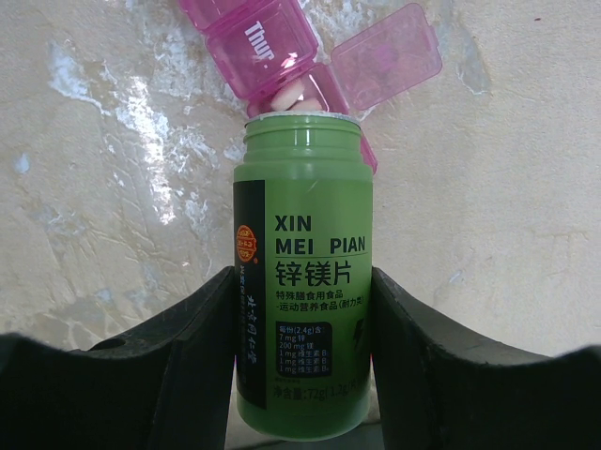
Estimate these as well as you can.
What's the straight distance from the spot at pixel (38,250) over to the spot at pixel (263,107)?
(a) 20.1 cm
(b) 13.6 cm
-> b
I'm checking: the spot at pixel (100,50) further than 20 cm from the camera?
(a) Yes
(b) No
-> b
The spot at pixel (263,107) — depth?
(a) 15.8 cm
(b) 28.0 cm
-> a
